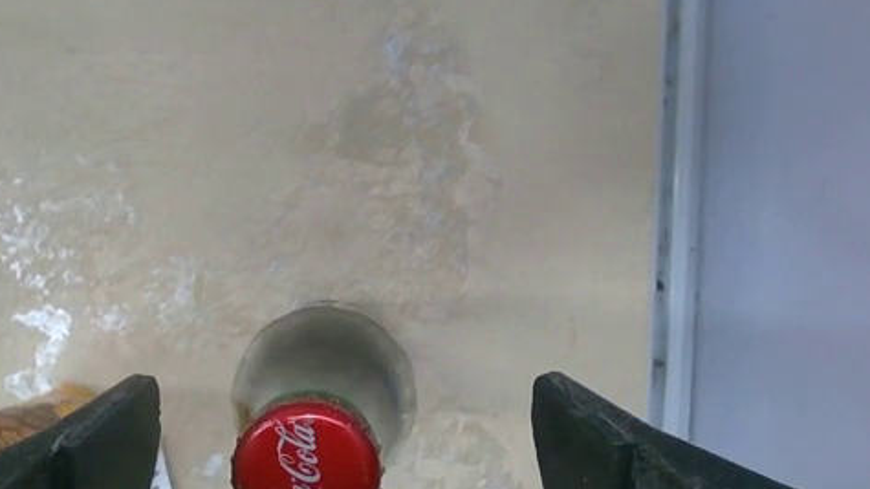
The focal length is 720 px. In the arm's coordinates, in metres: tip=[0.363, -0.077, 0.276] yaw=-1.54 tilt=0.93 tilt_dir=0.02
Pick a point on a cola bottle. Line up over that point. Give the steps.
Cola bottle: at (306, 473)
Where the gripper would land: (345, 386)
Gap right in the picture ≈ -0.007 m
Gap up in the picture ≈ -0.014 m
Picture right, in the arm's axes = (cos(yaw), sin(yaw)) = (cos(-1.54), sin(-1.54)) = (0.031, -1.000)
Picture up, in the arm's axes = (-sin(yaw), cos(yaw)) = (1.000, 0.031)
Move = gap right × picture right + gap up × picture up = -0.007 × (0.031, -1.000) + (-0.014) × (1.000, 0.031) = (-0.014, 0.007) m
Goal = tip + move = (0.363, -0.077) + (-0.014, 0.007) = (0.349, -0.070) m
Length of the move = √((-0.014)² + 0.007²) = 0.016 m
Lined up already (within 0.02 m)? 0.016 < 0.02, so yes
